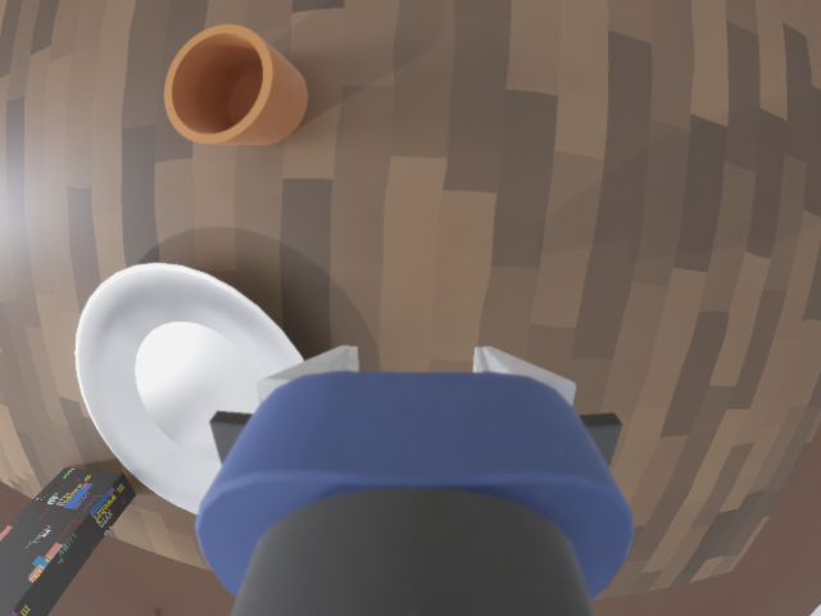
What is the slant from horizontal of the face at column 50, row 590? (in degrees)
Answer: 90°
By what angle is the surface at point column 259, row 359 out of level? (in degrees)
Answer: 27°
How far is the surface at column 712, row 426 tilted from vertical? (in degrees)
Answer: 90°
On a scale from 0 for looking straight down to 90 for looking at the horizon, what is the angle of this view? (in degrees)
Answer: 18°
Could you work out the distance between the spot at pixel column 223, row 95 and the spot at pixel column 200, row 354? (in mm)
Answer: 129 millimeters
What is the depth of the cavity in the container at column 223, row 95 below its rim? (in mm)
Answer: 45 millimeters
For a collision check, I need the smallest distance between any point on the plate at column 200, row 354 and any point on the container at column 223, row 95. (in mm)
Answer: 57 millimeters
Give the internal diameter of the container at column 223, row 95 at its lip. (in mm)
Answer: 37 millimeters
